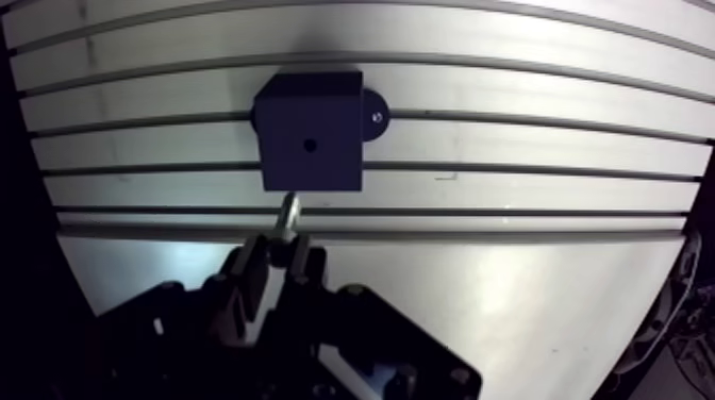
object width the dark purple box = 0.073 meters
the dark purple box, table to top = 0.071 meters
